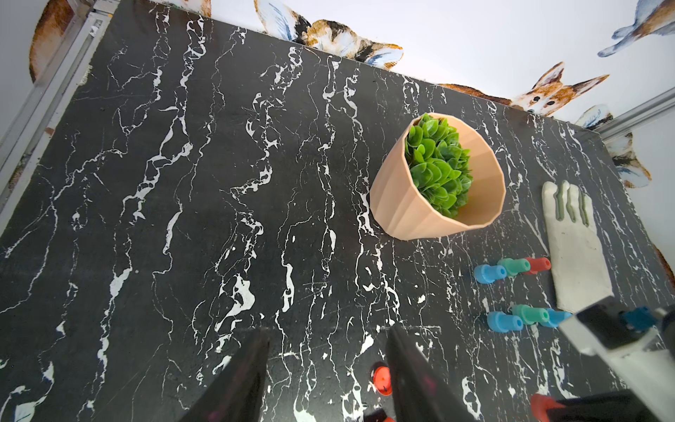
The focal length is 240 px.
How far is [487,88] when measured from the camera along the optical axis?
0.545 m

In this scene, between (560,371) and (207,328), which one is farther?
(560,371)

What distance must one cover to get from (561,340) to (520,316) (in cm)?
9.6

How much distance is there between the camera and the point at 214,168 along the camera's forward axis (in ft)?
1.010

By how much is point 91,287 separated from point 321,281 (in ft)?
0.771

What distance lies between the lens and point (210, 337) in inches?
9.72

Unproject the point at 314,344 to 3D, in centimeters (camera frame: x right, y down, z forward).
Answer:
(-1.8, 14.9, 27.1)

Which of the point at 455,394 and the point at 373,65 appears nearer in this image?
the point at 455,394

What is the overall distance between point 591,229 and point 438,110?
0.374 meters

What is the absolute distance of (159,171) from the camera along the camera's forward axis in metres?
0.288

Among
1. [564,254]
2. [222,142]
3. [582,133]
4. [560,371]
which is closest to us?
[222,142]

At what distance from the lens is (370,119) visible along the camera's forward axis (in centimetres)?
41.6

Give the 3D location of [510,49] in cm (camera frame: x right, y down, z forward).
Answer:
(35.5, -28.8, 46.4)

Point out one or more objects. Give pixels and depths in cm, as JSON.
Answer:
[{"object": "red stamp", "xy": [537, 263], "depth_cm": 36.9}]

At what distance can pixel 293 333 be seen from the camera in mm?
269

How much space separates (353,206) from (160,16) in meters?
0.405

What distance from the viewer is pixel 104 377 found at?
0.215m

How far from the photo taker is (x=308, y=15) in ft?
1.361
